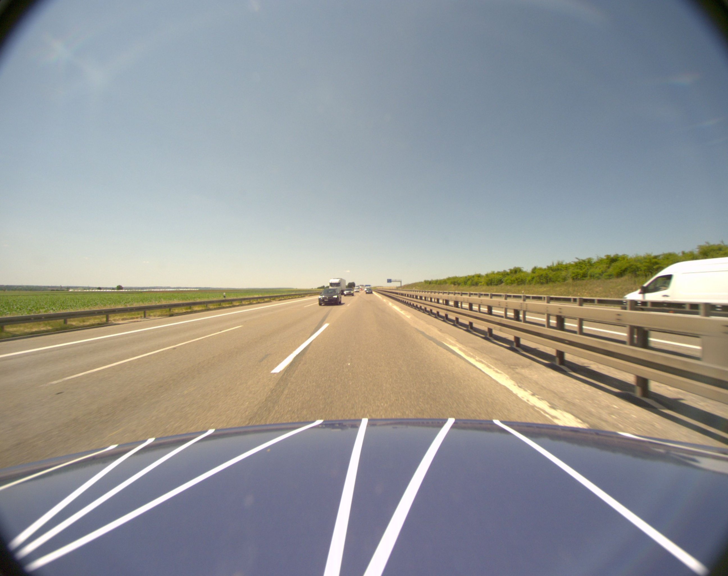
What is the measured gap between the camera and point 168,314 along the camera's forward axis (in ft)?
54.9

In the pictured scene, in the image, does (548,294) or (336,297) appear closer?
(336,297)

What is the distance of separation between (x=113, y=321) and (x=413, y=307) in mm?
17985

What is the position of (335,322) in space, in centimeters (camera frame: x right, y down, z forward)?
(-148, 154, 1250)

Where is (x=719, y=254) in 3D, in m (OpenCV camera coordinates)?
(31.45, -3.24, 22.68)

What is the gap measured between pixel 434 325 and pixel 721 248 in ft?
112

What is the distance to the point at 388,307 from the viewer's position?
64.7ft

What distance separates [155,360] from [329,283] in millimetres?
52827

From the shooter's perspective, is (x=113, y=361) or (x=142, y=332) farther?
(x=142, y=332)

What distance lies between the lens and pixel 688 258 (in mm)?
25848

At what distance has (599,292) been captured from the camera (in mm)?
31452

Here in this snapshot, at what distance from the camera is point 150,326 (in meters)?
12.9

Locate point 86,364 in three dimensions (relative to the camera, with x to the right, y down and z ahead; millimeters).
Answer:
(-6792, 1787, 6219)

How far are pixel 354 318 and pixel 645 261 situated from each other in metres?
35.0

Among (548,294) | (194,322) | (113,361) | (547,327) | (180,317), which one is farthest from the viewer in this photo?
(548,294)

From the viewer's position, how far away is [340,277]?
6136 centimetres

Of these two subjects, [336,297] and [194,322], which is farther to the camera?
[336,297]

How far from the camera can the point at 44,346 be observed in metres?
8.60

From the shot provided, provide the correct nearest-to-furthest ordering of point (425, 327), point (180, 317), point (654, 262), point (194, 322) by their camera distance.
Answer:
point (425, 327)
point (194, 322)
point (180, 317)
point (654, 262)

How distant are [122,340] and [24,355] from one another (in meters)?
2.18

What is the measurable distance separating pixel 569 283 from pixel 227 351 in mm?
46589

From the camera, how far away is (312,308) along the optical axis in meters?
21.5

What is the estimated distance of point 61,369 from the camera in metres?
5.87
